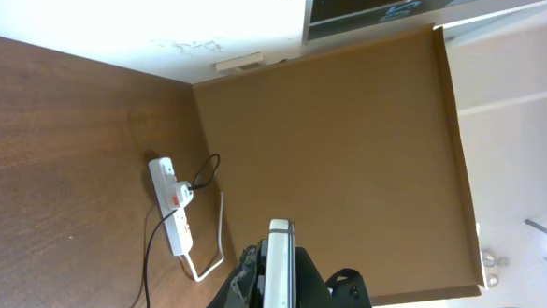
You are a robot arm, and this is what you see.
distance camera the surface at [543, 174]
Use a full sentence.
Looking through the camera, the surface at [543, 174] is about 244.1 centimeters away.

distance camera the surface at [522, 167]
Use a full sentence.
Looking through the camera, the surface at [522, 167] is about 245.4 centimeters away.

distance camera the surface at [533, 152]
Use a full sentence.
Looking through the camera, the surface at [533, 152] is about 242.5 centimeters away.

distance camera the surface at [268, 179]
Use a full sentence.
Looking through the camera, the surface at [268, 179] is about 100.3 centimeters away.

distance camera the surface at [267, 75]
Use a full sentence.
Looking through the camera, the surface at [267, 75] is about 96.3 centimeters away.

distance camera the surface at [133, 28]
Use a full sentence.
Looking through the camera, the surface at [133, 28] is about 40.2 centimeters away.

